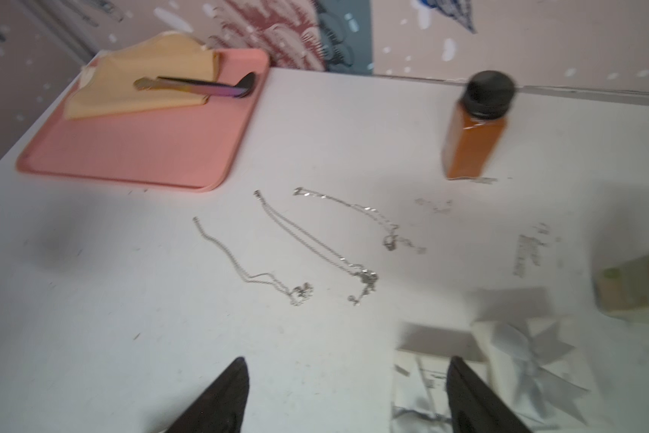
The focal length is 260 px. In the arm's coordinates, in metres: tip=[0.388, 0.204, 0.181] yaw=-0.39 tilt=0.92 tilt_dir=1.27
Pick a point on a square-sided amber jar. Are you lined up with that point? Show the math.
Square-sided amber jar: pixel (474, 145)
Spot straight below the gripper: (369, 363)
Error right in the picture ≈ 0.112 m
Error up in the picture ≈ 0.183 m
Picture right, in the arm's axes = (cos(yaw), sin(yaw)) = (cos(-0.39), sin(-0.39)) = (0.925, -0.380)
Picture up, in the arm's axes = (-sin(yaw), cos(yaw)) = (0.380, 0.925)
Move = error right · picture right + error up · picture up = 0.112 · (0.925, -0.380) + 0.183 · (0.380, 0.925) = (0.173, 0.127) m
New position = tip + move = (0.388, 0.204) + (0.173, 0.127) = (0.561, 0.331) m
Distance to move = √(0.173² + 0.127²) = 0.215 m
Lined up (within 0.02 m)? 0.215 ≥ 0.02, so no
